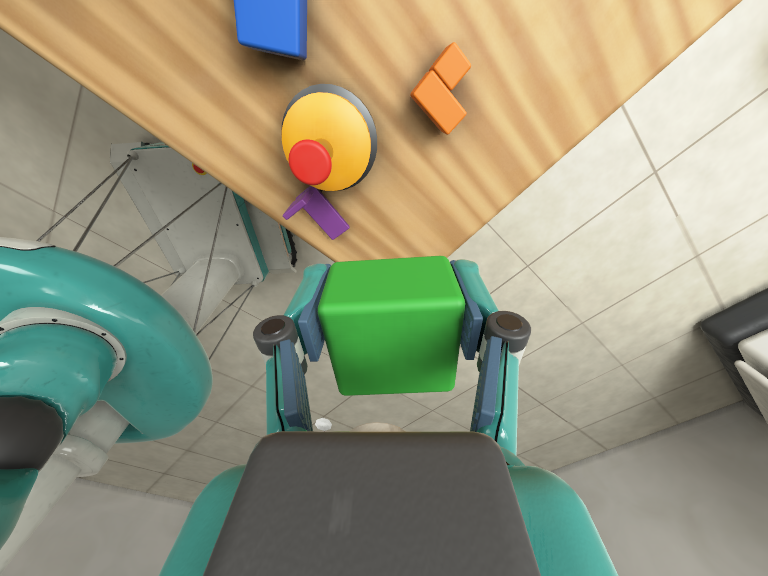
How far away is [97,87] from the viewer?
31.6 cm

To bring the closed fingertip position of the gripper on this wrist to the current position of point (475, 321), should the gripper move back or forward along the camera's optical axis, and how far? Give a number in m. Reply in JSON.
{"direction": "back", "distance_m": 0.034}

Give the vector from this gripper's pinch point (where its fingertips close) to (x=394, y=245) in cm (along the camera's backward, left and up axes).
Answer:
(-30.5, -1.4, 7.2)

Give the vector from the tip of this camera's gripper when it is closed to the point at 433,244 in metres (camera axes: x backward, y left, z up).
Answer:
(-0.306, -0.077, 0.073)

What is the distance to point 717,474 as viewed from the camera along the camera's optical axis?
81.00 inches

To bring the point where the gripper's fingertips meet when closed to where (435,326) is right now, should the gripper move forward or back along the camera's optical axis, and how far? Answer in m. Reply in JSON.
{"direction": "back", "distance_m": 0.024}

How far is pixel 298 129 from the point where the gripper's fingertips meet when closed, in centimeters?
25.4

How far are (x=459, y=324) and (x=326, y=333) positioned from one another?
0.06 metres

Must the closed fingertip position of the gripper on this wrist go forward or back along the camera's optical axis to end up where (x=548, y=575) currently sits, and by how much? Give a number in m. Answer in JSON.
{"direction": "back", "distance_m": 0.098}

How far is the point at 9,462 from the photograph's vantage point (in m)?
0.29

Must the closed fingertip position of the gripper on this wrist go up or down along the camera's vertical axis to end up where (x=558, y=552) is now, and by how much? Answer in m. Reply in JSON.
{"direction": "down", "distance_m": 0.035}

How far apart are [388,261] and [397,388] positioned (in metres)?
0.06

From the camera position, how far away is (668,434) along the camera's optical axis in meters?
2.35

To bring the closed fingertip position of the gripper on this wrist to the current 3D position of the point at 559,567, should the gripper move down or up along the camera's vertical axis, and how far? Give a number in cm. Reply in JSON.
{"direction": "down", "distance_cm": 3.6}

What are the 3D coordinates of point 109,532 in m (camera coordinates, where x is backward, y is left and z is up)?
(-2.579, 2.587, -2.305)

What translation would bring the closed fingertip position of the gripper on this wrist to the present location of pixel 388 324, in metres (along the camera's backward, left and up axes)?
(0.025, 0.001, -0.012)

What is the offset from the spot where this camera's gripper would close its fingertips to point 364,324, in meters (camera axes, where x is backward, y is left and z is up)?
(0.025, 0.011, -0.012)

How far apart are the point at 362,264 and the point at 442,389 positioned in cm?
7.4

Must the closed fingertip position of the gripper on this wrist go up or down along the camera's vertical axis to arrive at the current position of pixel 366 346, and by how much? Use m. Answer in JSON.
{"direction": "down", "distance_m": 0.022}

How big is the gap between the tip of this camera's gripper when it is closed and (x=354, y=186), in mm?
294
